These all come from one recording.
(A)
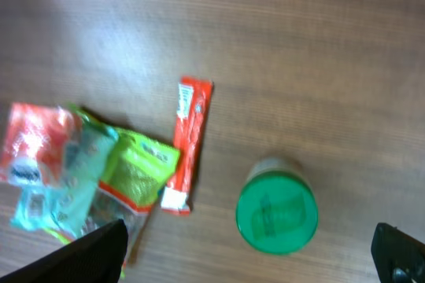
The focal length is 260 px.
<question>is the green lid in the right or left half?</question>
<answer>right</answer>
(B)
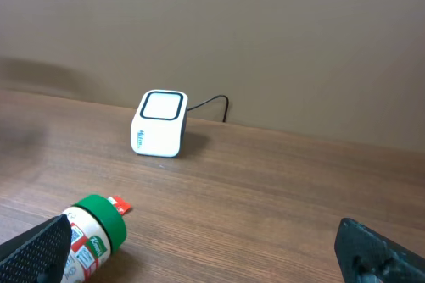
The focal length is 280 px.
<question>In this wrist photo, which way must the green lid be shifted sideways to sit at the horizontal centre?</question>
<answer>right</answer>
